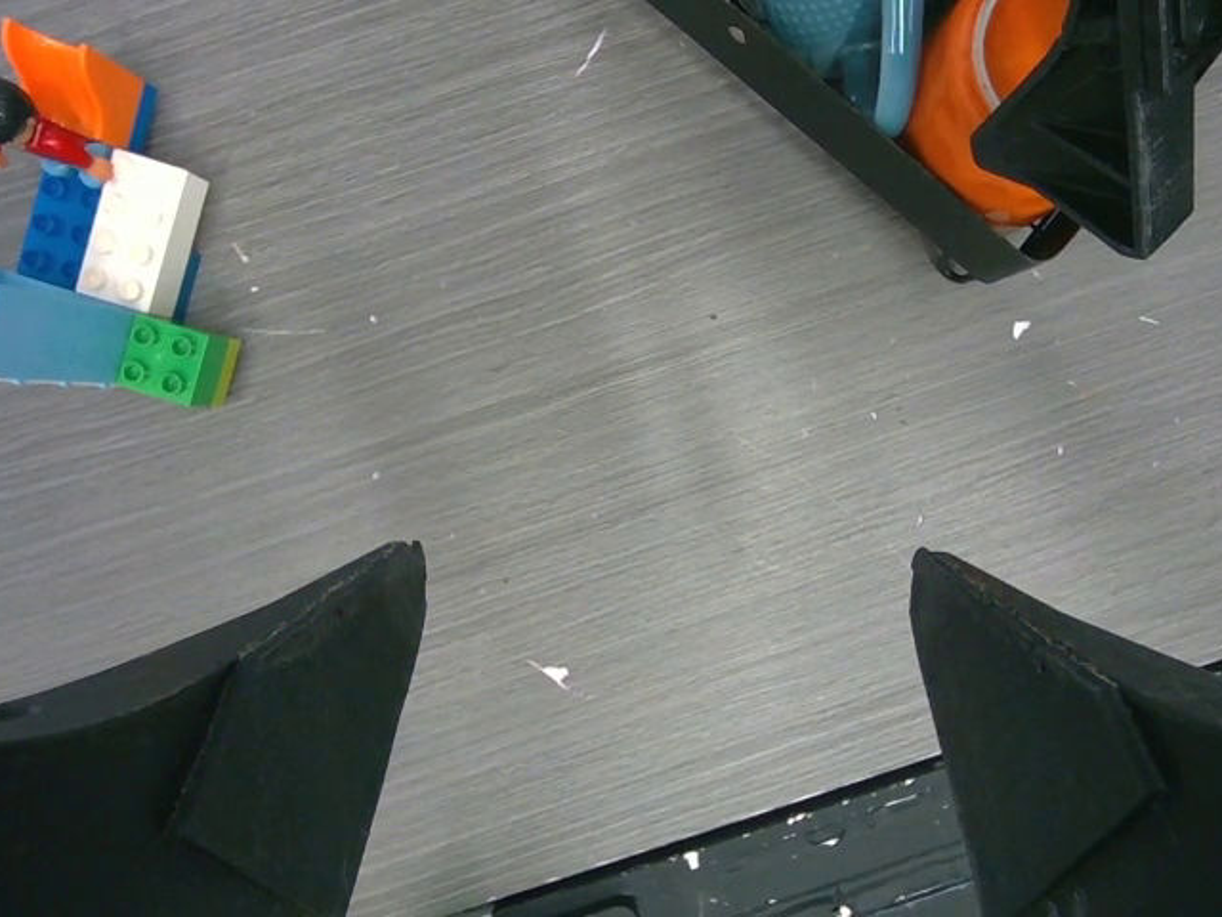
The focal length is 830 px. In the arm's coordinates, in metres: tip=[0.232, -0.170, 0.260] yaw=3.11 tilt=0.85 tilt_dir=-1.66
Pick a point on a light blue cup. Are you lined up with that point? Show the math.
Light blue cup: pixel (850, 37)
Where the gripper would land if lowered straight down: (638, 489)
Gap right in the picture ≈ 0.083 m
Gap up in the picture ≈ 0.186 m
Picture right, in the arm's axes = (cos(yaw), sin(yaw)) = (cos(3.11), sin(3.11)) = (-1.000, 0.032)
Picture up, in the arm's axes = (-sin(yaw), cos(yaw)) = (-0.032, -1.000)
Move = gap right × picture right + gap up × picture up = 0.083 × (-1.000, 0.032) + 0.186 × (-0.032, -1.000) = (-0.089, -0.183) m
New position = tip + move = (0.232, -0.170) + (-0.089, -0.183) = (0.143, -0.353) m
Distance to move = √((-0.089)² + (-0.183)²) = 0.203 m
Lined up (within 0.02 m)? 0.203 ≥ 0.02, so no
